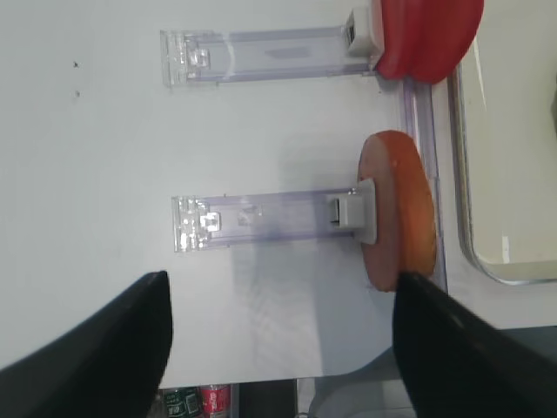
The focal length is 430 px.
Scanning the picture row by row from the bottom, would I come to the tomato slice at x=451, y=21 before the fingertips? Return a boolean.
false

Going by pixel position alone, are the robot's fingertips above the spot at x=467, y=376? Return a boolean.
true

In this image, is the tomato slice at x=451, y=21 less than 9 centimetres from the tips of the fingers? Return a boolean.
false

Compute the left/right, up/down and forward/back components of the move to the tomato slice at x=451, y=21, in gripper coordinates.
9.3 centimetres right; 7.0 centimetres up; 14.6 centimetres forward

